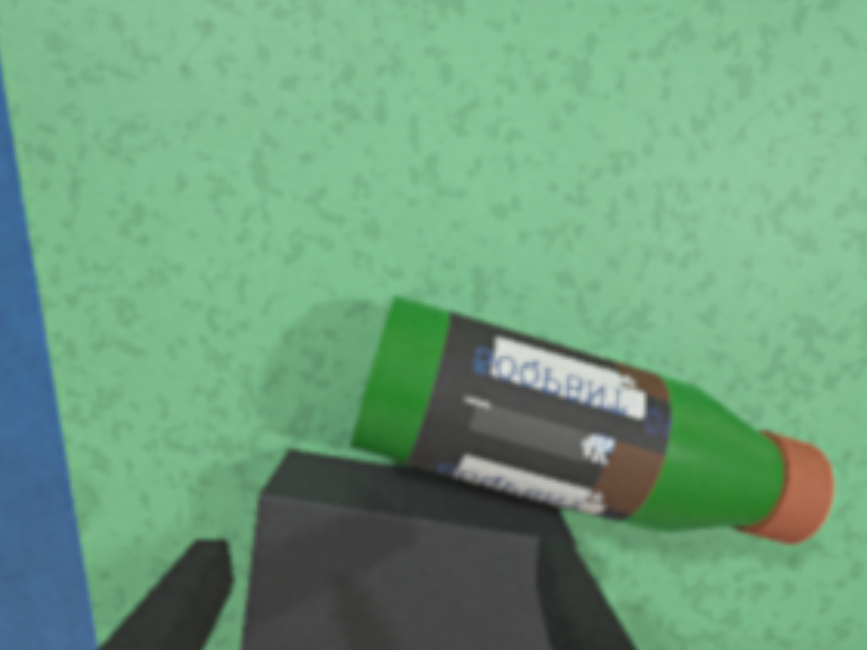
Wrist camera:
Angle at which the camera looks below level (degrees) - 82 deg
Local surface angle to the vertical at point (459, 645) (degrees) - 90 deg
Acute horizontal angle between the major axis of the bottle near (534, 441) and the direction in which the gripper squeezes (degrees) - 17 deg
